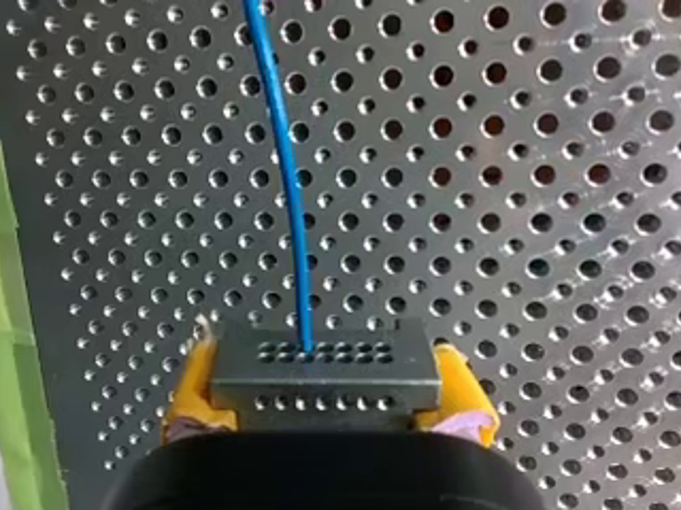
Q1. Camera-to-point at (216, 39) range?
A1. 27.1 cm

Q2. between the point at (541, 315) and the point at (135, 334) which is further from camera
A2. the point at (135, 334)

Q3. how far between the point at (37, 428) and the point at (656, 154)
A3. 35.3 cm

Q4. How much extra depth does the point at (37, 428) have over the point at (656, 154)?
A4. 12.0 cm

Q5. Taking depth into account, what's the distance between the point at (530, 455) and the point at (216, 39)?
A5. 24.0 cm

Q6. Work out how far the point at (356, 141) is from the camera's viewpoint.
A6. 27.4 cm

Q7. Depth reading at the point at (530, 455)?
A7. 31.0 cm

